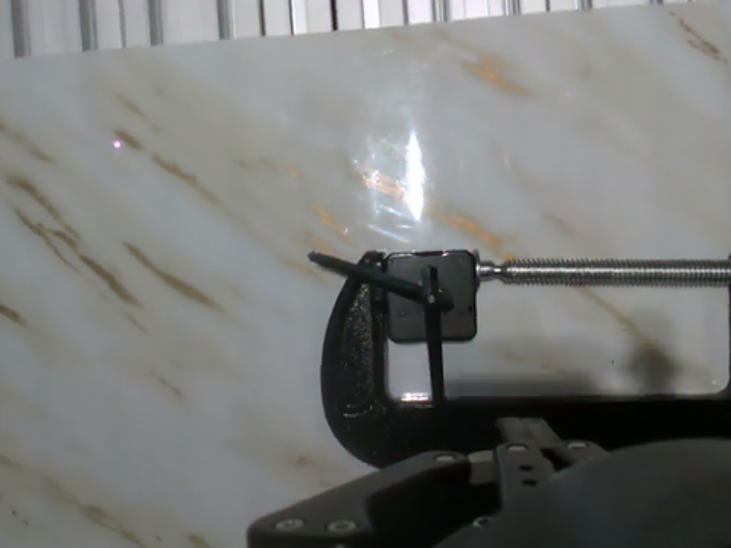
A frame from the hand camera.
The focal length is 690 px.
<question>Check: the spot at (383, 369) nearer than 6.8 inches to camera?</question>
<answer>Nope.</answer>
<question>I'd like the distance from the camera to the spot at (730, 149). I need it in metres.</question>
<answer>~0.43 metres.</answer>
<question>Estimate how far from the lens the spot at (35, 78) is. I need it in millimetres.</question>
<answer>~459 millimetres.</answer>
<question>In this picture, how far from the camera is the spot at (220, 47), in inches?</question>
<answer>~18 inches.</answer>
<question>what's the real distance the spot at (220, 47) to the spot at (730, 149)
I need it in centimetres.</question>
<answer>~33 centimetres.</answer>
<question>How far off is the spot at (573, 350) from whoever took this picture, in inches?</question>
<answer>~17 inches.</answer>
